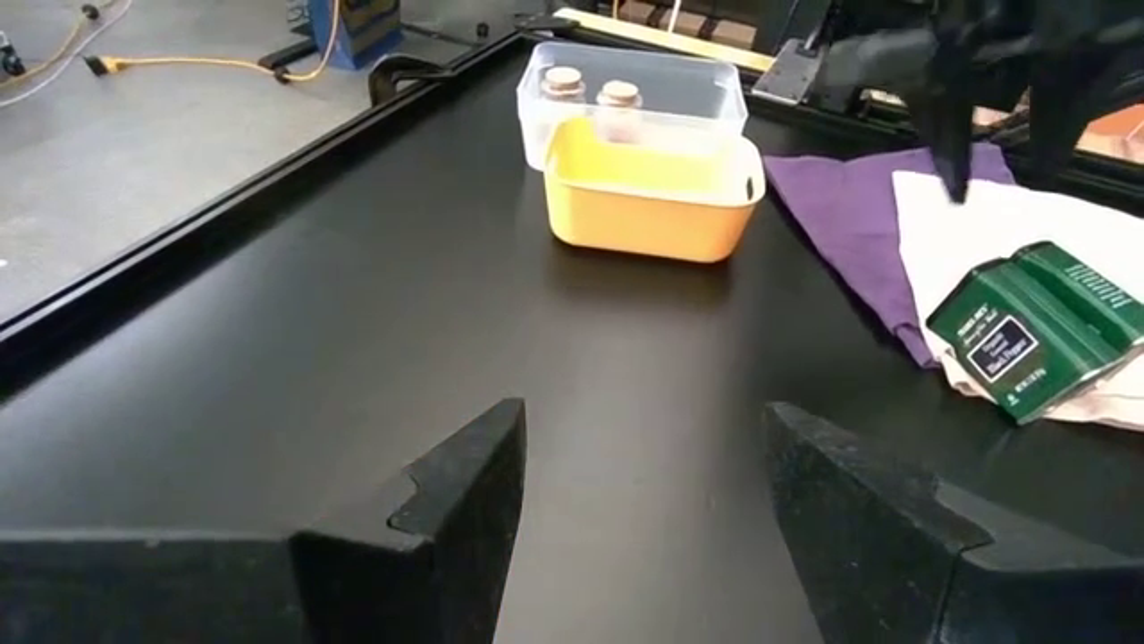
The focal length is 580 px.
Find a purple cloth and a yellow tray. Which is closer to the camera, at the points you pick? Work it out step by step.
Purple cloth: at (835, 194), depth: about 49.7 cm
Yellow tray: at (662, 199), depth: about 38.1 cm
Depths: 38.1 < 49.7
Answer: yellow tray
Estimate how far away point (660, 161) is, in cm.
46.5
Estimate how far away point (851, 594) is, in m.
0.08
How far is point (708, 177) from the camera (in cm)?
46.5
